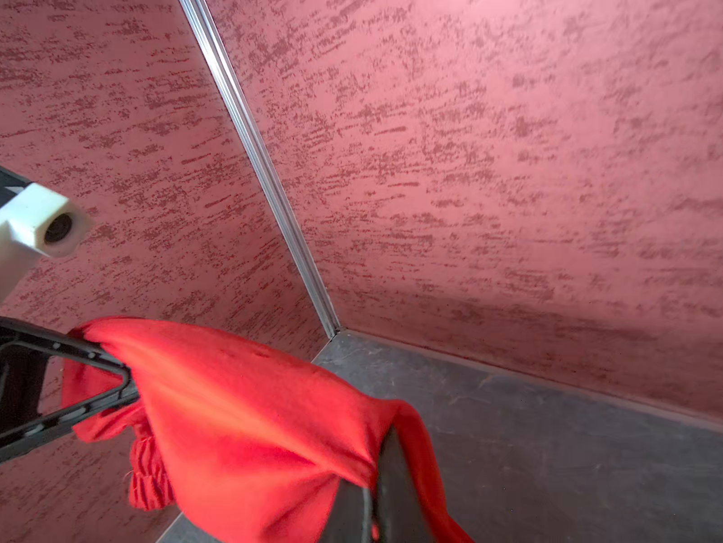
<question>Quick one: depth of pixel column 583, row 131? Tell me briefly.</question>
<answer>Approximately 35.2 centimetres.</answer>
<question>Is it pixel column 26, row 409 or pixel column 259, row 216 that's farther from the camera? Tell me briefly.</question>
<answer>Pixel column 259, row 216 is deeper.</answer>
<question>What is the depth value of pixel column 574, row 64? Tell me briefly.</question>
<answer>32.6 centimetres, roughly.</answer>
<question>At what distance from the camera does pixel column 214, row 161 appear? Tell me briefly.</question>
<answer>I'd estimate 67.2 centimetres.</answer>
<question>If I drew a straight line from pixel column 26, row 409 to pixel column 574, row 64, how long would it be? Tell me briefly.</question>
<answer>About 52.7 centimetres apart.</answer>
